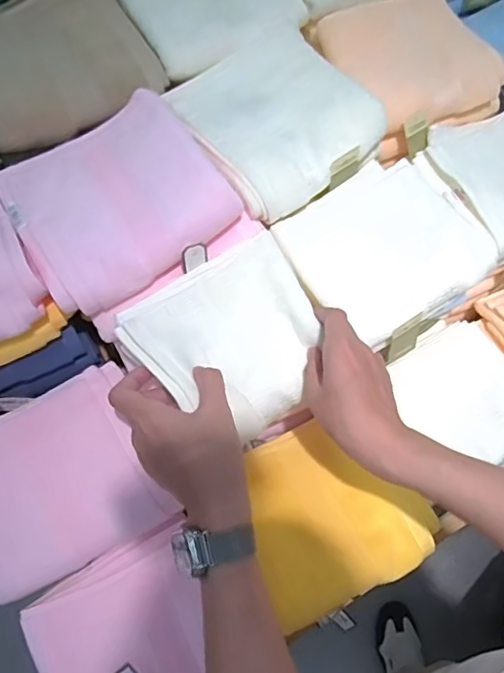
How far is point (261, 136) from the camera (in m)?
0.56
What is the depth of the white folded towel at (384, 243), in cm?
60.1
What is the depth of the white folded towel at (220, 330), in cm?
51.2
